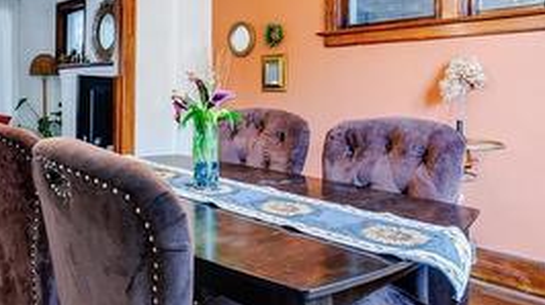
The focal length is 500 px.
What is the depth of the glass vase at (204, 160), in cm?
191.5
